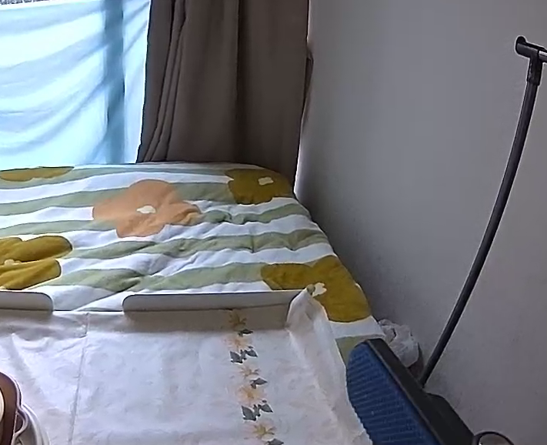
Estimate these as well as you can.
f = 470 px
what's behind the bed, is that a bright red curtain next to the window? There's a curtain there, but it's a dark brownish grey, not bright red.
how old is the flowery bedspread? I can't tell the bedspread's age from a photo.
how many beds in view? There is one bed in view.
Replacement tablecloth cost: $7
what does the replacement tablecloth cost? The replacement tablecloth costs $7.
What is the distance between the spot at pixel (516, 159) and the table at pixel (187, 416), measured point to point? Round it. 52 centimeters
